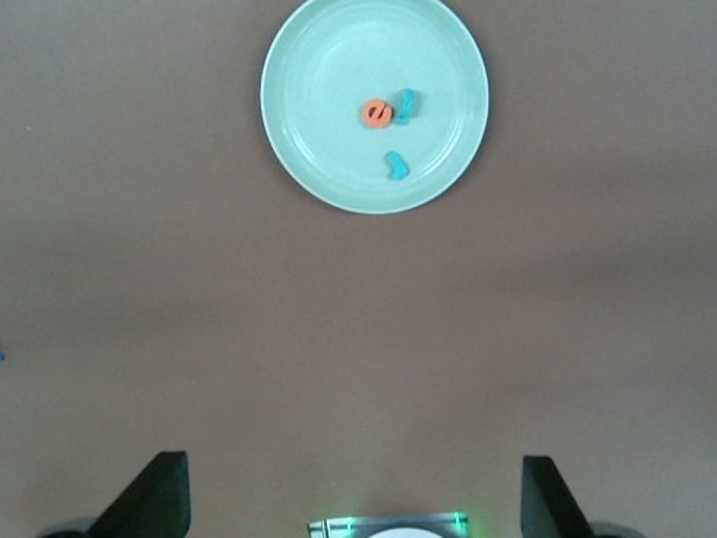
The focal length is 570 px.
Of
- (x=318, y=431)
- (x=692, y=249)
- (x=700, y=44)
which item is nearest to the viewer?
(x=700, y=44)

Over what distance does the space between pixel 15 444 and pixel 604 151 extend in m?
0.723

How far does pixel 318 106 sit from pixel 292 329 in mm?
233

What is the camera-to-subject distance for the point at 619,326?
58.5cm

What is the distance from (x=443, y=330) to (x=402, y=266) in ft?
0.281

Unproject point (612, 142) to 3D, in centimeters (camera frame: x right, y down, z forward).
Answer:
(23.9, -11.9, 51.7)

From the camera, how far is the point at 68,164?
21.88 inches

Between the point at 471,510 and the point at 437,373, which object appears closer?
the point at 437,373

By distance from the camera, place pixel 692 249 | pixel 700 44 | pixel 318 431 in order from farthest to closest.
1. pixel 318 431
2. pixel 692 249
3. pixel 700 44

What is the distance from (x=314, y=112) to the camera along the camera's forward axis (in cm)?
52.0

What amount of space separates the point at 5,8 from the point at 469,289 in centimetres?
49.4

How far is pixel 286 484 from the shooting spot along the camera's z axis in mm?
685

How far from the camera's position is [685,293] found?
568 millimetres

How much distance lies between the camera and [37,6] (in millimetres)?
505

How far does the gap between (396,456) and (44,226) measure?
448mm

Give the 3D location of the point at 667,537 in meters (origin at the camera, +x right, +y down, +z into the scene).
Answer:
(0.390, 0.339, 0.688)

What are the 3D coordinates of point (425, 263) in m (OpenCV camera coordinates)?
(0.069, -0.006, 0.572)

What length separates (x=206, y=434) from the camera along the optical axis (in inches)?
26.13

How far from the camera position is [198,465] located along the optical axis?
0.681 meters

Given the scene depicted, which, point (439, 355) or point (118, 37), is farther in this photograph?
point (439, 355)

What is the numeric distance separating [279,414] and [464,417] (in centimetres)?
20.9

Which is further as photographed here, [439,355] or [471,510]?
[471,510]

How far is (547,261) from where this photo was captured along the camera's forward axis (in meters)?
0.564
